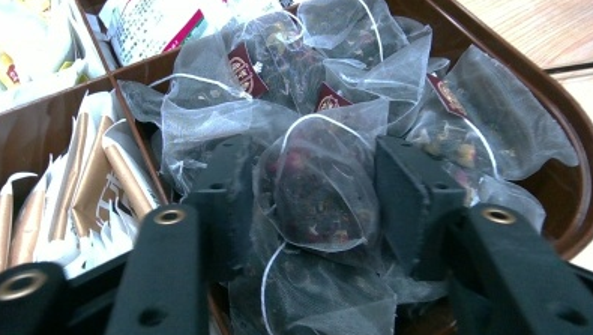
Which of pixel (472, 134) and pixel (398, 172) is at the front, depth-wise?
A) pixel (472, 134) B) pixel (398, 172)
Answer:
B)
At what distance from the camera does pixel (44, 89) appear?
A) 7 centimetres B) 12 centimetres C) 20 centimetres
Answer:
B)
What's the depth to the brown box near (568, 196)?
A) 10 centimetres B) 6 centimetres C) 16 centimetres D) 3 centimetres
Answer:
A)
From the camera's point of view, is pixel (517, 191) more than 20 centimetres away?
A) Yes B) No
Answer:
B)
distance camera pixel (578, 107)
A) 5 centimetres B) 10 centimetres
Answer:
B)
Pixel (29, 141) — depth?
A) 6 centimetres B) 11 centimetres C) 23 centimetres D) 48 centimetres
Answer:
B)
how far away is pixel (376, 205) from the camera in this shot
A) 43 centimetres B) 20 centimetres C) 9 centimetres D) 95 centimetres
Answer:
C)
